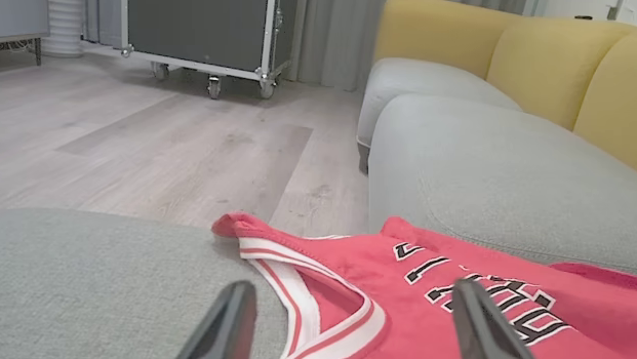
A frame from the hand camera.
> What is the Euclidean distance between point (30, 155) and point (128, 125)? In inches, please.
18.7
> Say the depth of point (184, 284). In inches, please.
13.3
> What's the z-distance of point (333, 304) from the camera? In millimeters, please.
313
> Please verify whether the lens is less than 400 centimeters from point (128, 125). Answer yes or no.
yes
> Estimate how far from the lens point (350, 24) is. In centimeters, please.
350.3
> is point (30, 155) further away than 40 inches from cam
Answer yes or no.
yes
